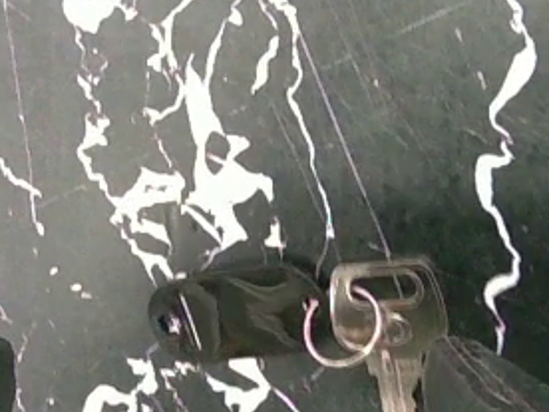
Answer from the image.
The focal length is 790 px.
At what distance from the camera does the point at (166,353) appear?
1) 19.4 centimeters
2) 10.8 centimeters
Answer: 1
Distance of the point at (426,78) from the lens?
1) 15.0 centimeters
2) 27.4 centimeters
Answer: 1
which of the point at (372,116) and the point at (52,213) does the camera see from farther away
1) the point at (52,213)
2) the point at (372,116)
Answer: 1
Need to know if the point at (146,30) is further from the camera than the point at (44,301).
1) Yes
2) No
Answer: 2
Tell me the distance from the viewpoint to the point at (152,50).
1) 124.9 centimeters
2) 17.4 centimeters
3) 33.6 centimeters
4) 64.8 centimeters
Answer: 2
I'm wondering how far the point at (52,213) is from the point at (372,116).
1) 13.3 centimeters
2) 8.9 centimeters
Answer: 2
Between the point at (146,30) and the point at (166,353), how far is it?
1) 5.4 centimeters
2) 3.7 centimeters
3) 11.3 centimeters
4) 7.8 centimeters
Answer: 4
